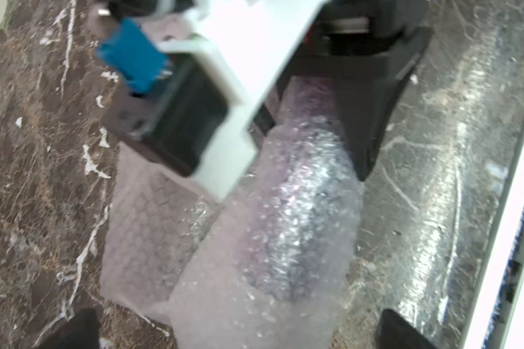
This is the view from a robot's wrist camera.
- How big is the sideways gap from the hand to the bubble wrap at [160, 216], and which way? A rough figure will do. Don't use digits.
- Sixty-four millimetres to the left.
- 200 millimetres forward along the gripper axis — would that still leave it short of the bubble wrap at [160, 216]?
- No.
